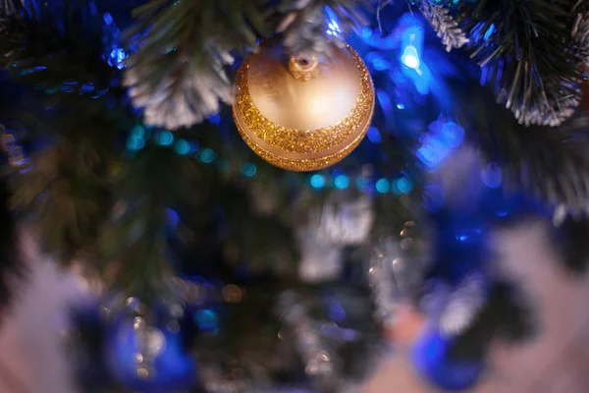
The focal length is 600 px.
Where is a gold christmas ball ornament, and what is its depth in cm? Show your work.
Location: (303, 105)
Edges: (233, 107), (373, 104)
Size in the image = sqrt((373 - 233)^2 + (107 - 104)^2) = 140 px
Real size: about 7.0 cm
Distance from the camera = focal length * real size / size in the image = 600 * 7.0 / 140 = 30.0 cm
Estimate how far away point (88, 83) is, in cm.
36.3
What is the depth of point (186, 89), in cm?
24.0
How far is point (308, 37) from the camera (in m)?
0.237
